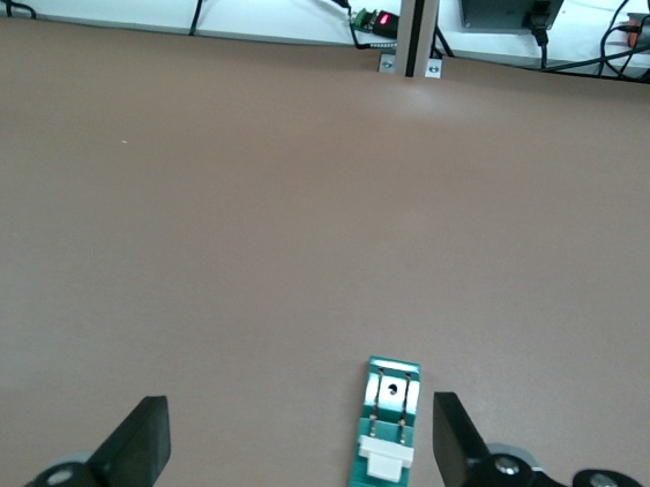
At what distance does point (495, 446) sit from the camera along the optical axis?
352 mm

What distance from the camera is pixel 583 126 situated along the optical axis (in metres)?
0.504

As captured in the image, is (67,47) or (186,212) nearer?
(186,212)

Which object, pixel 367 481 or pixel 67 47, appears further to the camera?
pixel 67 47

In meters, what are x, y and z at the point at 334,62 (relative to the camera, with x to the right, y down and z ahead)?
(0.012, -0.232, 0.567)

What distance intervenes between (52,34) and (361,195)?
1.672 feet

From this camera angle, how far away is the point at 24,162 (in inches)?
20.39

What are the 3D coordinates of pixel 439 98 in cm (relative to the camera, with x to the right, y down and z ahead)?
(13.7, -17.4, 53.1)

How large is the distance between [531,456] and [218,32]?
0.614 m

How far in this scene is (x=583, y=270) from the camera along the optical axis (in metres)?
0.424

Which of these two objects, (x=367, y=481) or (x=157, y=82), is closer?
(x=367, y=481)

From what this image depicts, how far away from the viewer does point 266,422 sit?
1.237 feet

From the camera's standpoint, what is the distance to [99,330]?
1.380 feet

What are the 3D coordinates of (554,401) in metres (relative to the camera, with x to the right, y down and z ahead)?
(0.193, 0.132, 0.372)

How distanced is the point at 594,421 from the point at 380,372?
0.603 feet

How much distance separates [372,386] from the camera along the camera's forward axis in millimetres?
345

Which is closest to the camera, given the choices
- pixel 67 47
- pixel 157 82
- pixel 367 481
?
pixel 367 481

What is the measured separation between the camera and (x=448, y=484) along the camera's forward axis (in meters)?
0.131

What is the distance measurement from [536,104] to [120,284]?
50.2cm

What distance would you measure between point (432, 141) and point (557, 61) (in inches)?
8.59

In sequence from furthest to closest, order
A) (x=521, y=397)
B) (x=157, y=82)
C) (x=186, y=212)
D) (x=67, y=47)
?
(x=67, y=47)
(x=157, y=82)
(x=186, y=212)
(x=521, y=397)

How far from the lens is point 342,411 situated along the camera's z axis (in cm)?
37.8

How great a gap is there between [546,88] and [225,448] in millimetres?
525
